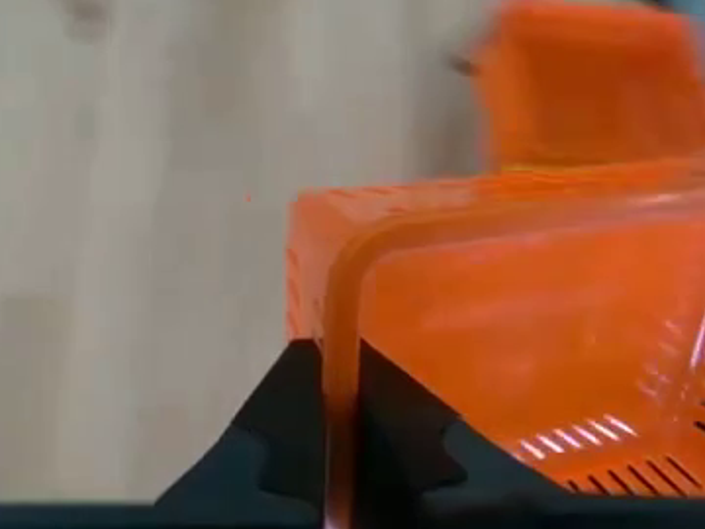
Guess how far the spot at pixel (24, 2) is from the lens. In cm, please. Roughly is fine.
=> around 43 cm
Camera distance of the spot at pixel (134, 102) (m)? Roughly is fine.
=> around 0.44 m
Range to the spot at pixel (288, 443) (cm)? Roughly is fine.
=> around 7 cm
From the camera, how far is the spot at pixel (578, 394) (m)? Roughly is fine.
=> around 0.20 m
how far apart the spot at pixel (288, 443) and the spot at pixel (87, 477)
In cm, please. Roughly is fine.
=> around 34 cm
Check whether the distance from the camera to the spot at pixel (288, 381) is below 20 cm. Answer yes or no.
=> yes
